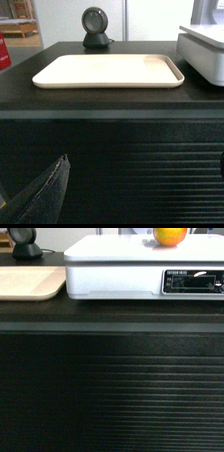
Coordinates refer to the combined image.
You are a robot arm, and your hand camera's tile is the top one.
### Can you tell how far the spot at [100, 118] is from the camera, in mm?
332 mm

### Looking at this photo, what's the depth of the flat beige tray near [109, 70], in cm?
45.8 cm

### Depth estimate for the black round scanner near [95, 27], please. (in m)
0.674 m

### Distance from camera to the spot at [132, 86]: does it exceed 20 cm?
yes

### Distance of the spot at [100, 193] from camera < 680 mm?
yes

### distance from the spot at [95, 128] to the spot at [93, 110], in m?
0.031 m

